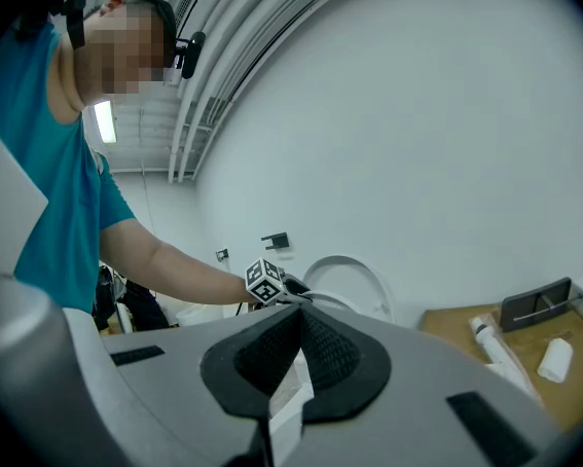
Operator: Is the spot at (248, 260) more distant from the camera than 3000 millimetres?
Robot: No.
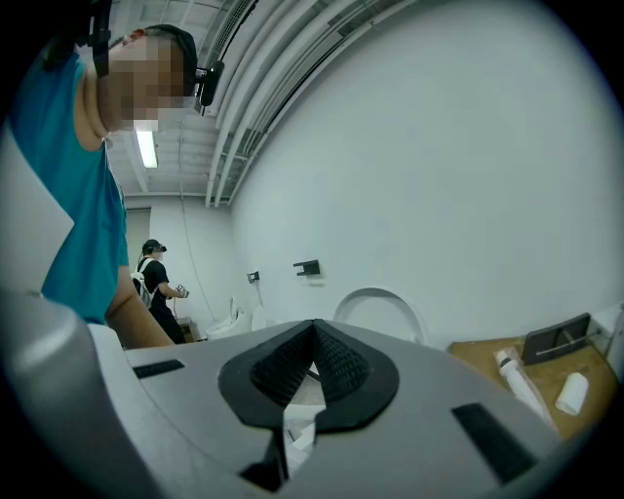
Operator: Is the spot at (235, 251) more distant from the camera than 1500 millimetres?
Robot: Yes.
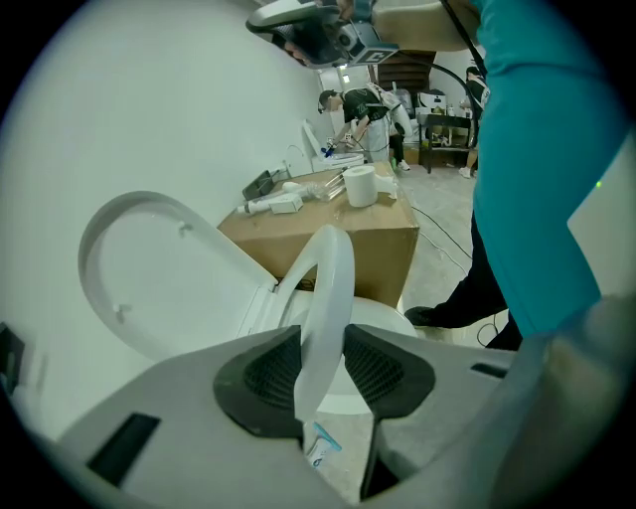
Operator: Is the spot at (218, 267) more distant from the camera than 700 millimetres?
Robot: No.
